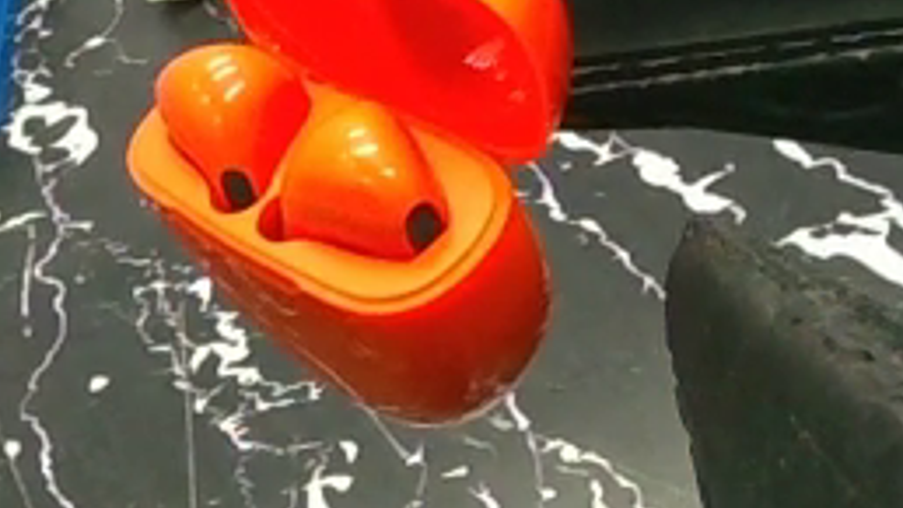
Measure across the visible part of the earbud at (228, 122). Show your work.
True size ≈ 1.4 cm
Edges: (184, 153), (296, 76)
Apparent size = sqrt((296 - 184)^2 + (153 - 76)^2) = 136 px
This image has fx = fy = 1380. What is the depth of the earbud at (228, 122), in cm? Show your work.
Distance = focal length * true size / apparent size = 1380 * 1.4 / 136 = 14.2 cm
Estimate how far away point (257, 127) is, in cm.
13.6
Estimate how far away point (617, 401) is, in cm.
29.6
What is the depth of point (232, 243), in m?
0.132
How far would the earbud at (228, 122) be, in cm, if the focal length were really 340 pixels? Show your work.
Distance = focal length * true size / apparent size = 340 * 1.4 / 136 = 3.5 cm
